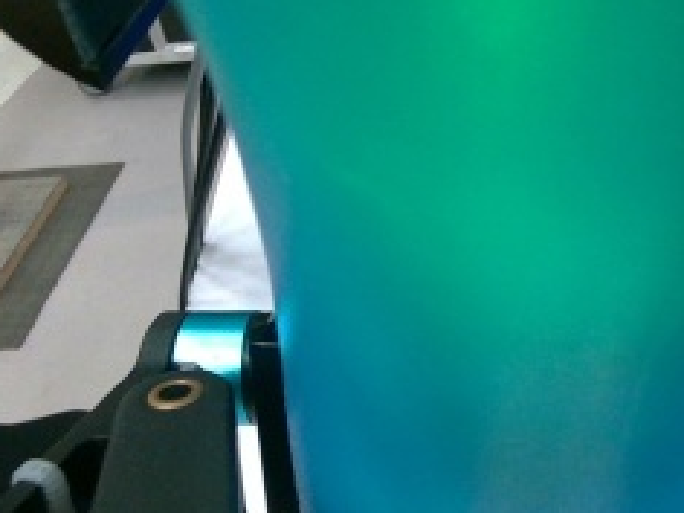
Input: Guess how far pixel x=137, y=152 is from the lens. No need to be exact.
Output: 1.7 meters
Input: Looking at this photo, is pixel x=88, y=279 or pixel x=563, y=198 farther from where the picture was taken?
Output: Pixel x=88, y=279
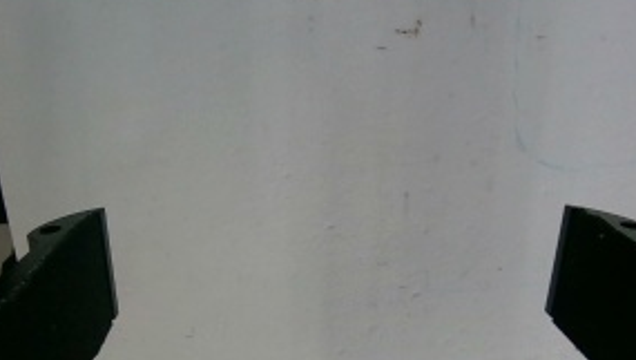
Input: Guess how far pixel x=469, y=233 is from the lens. No need to be exact.
Output: 0.3 meters
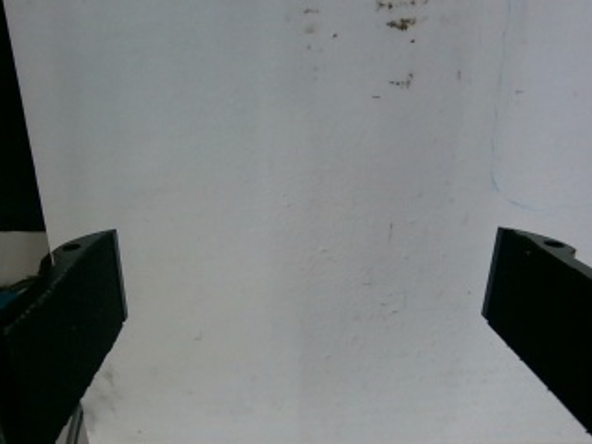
Input: Guess how far pixel x=393, y=324 is from the lens. No need to be exact.
Output: 0.3 meters
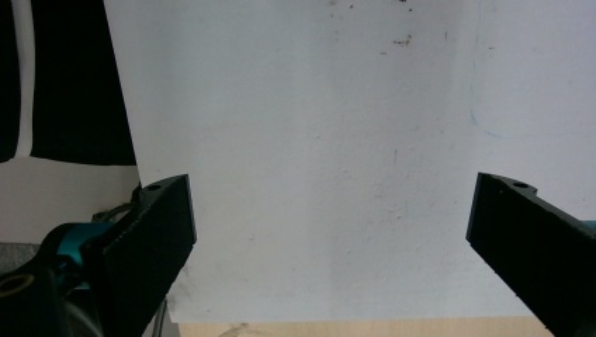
Input: Guess how far pixel x=238, y=301 is from the lens. No need to be exact.
Output: 0.3 meters
